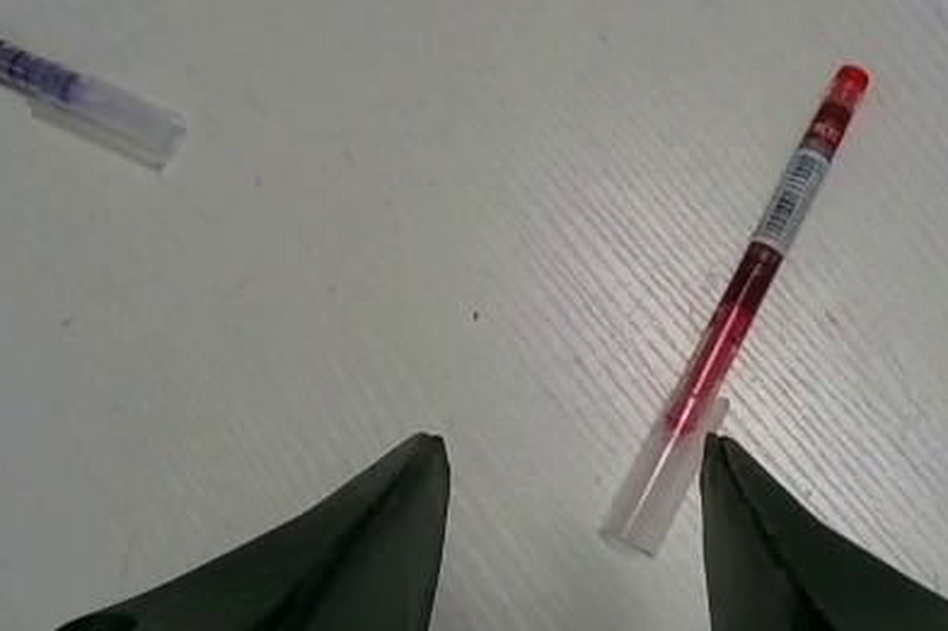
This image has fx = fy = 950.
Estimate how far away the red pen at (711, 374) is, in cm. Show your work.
Real span ~ 14.1 cm
Opposite edges: (627, 543), (862, 72)
Span in pixels = sqrt((862 - 627)**2 + (543 - 72)**2) = 526 px
Distance from the camera = focal length * real span / span in pixels = 950 * 14.1 / 526 = 25.5 cm
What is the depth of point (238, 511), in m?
0.24
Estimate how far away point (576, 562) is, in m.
0.24
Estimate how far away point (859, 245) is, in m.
0.25
